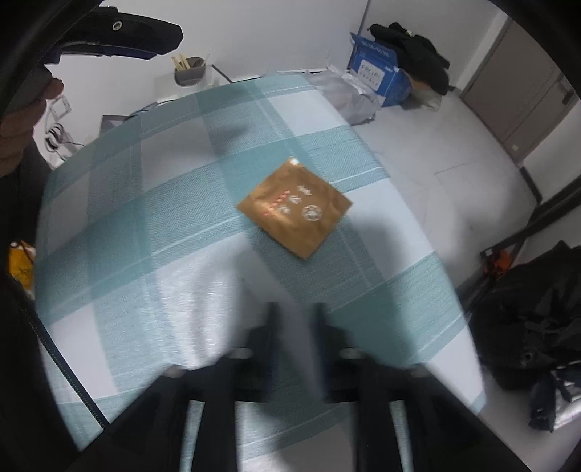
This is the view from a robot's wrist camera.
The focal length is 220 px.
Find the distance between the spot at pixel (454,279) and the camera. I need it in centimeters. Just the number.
61.5
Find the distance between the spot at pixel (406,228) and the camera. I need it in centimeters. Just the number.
15.8
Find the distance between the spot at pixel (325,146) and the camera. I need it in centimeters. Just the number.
17.8
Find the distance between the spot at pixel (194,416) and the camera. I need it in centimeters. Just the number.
9.3
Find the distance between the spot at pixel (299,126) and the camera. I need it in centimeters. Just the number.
18.3
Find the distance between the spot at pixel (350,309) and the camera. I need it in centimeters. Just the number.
13.4
